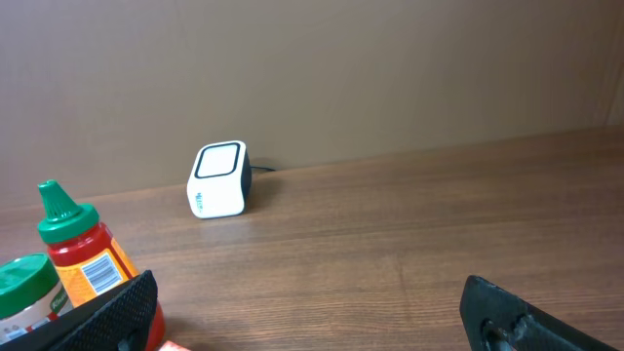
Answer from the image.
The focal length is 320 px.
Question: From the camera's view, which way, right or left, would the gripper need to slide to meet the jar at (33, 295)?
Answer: left

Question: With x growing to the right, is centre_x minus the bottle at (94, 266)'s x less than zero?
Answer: no

